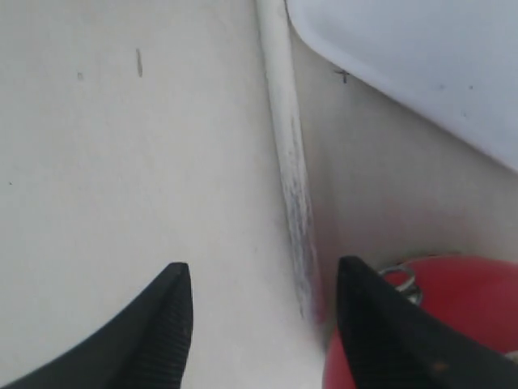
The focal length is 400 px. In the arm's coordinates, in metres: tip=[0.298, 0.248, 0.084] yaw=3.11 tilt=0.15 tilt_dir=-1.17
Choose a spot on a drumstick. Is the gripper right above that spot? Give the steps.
Drumstick: pixel (289, 169)
Where the gripper would land: (269, 198)
Error right in the picture ~ 0.010 m
Error up in the picture ~ 0.017 m
Picture right, in the arm's axes = (cos(yaw), sin(yaw)) = (cos(3.11), sin(3.11)) = (-1.000, 0.032)
Picture up, in the arm's axes = (-sin(yaw), cos(yaw)) = (-0.032, -1.000)
Move = error right * picture right + error up * picture up = 0.010 * (-1.000, 0.032) + 0.017 * (-0.032, -1.000) = (-0.011, -0.017) m
New position = tip + move = (0.298, 0.248) + (-0.011, -0.017) = (0.287, 0.231) m
Length of the move = sqrt((-0.011)**2 + (-0.017)**2) = 0.02025 m
Lined up (within 0.02 m)? 0.02025 >= 0.02, so no
